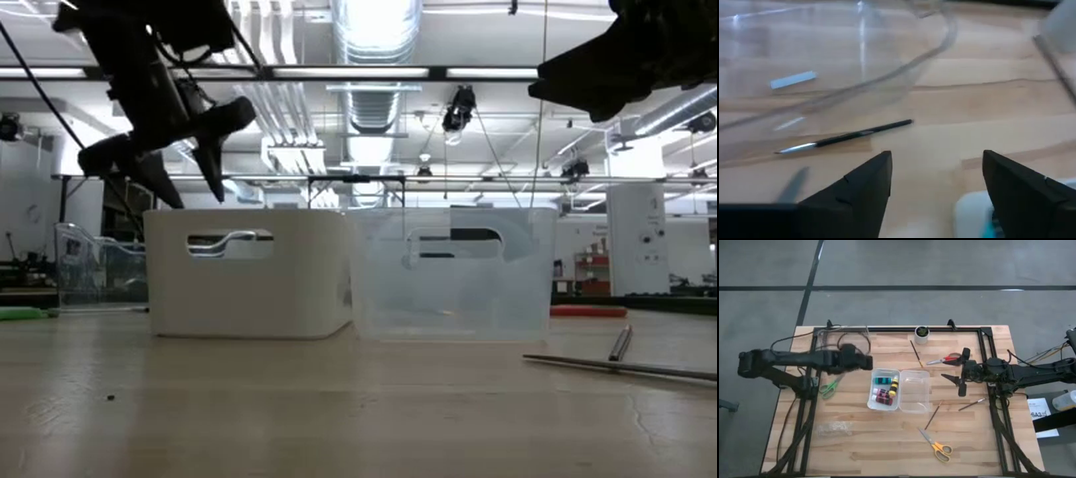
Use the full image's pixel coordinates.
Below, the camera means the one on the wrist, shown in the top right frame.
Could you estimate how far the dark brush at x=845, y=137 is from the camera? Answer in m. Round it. about 0.22 meters
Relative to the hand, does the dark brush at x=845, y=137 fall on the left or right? left
